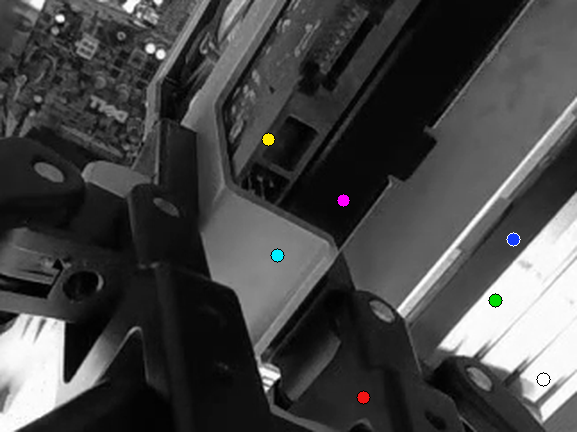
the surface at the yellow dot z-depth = 13.3 centimetres
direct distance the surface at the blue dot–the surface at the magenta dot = 22.4 centimetres
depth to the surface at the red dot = 10.6 centimetres
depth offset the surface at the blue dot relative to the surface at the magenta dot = 20.4 centimetres
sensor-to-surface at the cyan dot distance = 12.9 centimetres
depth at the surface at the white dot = 62.1 centimetres
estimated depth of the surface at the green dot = 57.5 centimetres
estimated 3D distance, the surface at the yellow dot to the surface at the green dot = 47.8 centimetres
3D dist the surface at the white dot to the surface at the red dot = 56.3 centimetres
